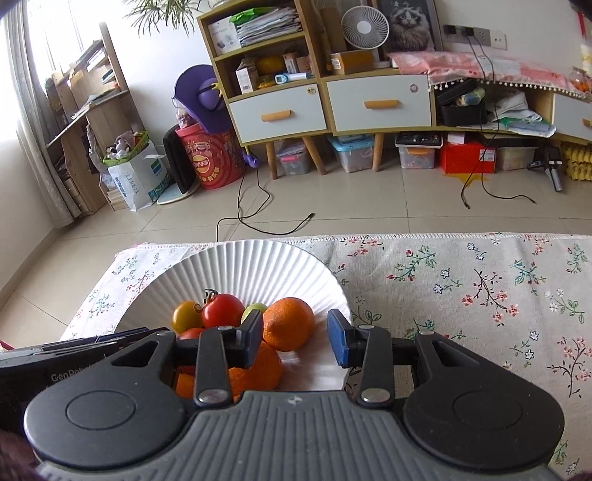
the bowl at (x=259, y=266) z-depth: 9 inches.
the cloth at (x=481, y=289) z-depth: 8 inches.
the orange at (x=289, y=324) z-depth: 6 inches.
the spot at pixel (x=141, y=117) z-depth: 53 inches.
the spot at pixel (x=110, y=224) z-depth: 56 inches.
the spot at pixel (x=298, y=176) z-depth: 45 inches.
